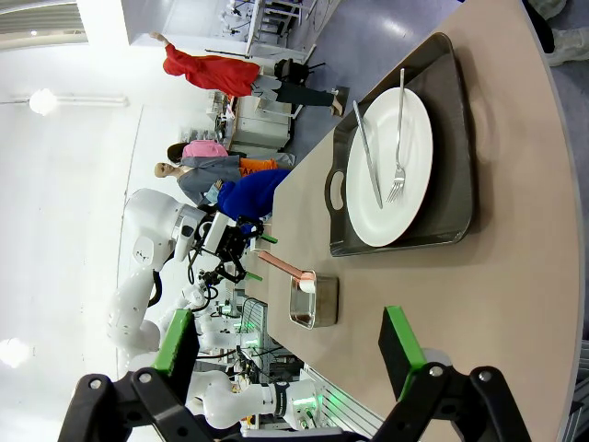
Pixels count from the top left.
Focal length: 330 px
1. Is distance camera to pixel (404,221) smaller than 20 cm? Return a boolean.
False
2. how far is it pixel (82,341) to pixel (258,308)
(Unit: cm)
About 357.2 cm.
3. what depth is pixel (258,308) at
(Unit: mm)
About 2450 mm.
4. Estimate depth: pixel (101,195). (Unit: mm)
About 4508 mm.
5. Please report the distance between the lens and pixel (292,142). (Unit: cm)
About 464.0 cm.
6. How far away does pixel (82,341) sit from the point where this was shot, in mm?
About 4131 mm.
